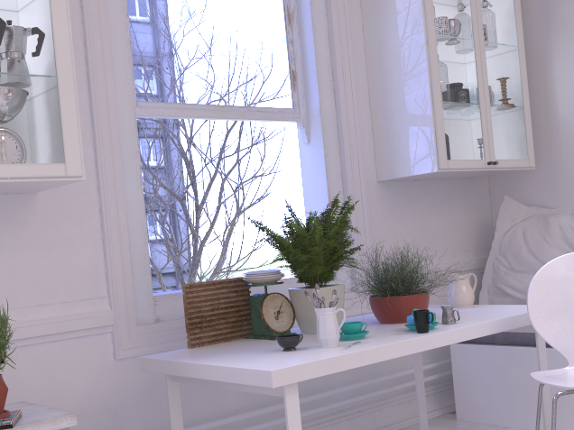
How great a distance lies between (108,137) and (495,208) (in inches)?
97.1

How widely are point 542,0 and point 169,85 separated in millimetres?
2169

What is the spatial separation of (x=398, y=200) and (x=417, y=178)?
154 millimetres

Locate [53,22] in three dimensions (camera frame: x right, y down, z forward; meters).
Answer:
(-0.74, -0.61, 2.57)

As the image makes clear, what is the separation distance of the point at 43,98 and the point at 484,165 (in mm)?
2286

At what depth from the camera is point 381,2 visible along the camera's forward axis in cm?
399

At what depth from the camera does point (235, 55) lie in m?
3.73

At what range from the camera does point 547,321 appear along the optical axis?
2808 mm

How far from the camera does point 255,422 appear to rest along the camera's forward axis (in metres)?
3.44

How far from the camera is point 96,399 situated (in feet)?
9.73

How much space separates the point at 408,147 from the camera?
3.90 m

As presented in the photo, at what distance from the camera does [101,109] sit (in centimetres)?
308

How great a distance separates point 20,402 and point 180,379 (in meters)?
0.53

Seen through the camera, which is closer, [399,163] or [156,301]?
[156,301]

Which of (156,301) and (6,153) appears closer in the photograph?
(6,153)

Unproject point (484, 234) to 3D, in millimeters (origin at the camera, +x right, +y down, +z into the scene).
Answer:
(1133, 115, 4607)

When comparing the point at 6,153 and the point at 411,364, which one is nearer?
the point at 6,153

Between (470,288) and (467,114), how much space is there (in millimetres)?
953

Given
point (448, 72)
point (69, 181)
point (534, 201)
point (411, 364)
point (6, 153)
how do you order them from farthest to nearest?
point (534, 201), point (411, 364), point (448, 72), point (69, 181), point (6, 153)

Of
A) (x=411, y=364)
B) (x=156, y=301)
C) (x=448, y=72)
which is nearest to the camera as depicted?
(x=156, y=301)

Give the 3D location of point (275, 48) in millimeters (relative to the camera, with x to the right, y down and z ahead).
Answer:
(-55, -804, 3892)

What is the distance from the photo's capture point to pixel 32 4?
8.28 ft

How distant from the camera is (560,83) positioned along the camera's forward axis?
431 centimetres
